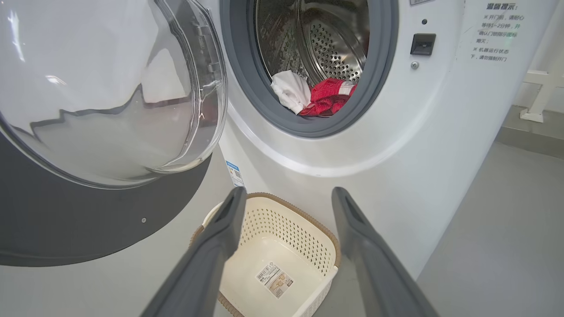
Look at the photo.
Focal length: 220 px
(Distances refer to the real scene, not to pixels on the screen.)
est. distance point x=381, y=185 to point x=490, y=286:
15.3 inches.
viewer distance to point x=424, y=123:
10.2 inches.
point x=152, y=267/point x=379, y=219 farther from lens:
Point x=152, y=267.
point x=494, y=260 observed depth:
19.4 inches.
camera depth of point x=381, y=185:
13.8 inches.
